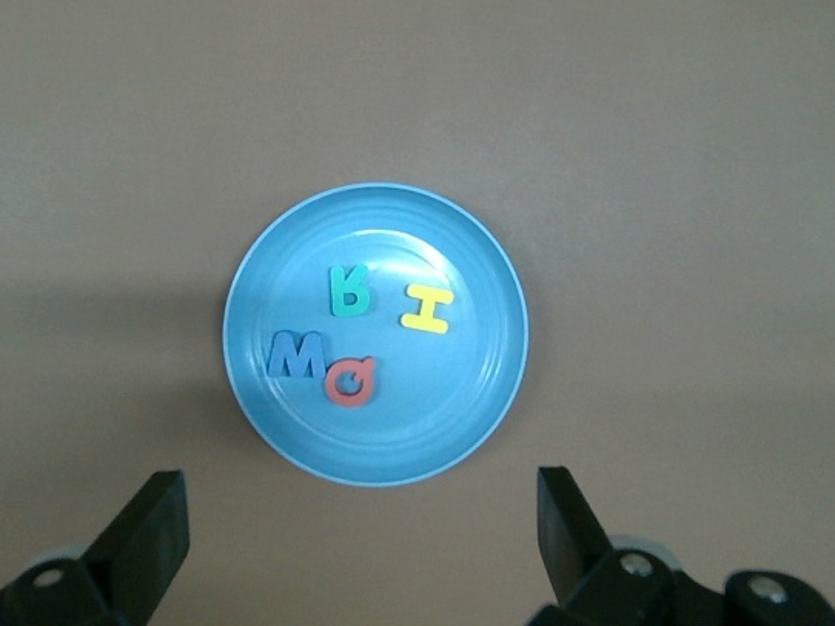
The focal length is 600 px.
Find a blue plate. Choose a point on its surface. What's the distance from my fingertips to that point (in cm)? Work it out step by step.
Where the fingertips would meet: pixel (363, 475), depth ~ 16.4 cm
Blue plate: pixel (376, 336), depth ~ 40.4 cm
Ahead = object depth - fingertip depth = 40.4 - 16.4 = 24.0 cm
Right of the fingertips ~ -0.7 cm
Down from the fingertips ~ -0.7 cm
Straight-line distance = sqrt(ahead**2 + right**2 + down**2) = sqrt(24.0**2 + (-0.7)**2 + (-0.7)**2) = 24.0 cm
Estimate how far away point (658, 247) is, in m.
0.42
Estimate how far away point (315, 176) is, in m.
0.41
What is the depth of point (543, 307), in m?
0.41
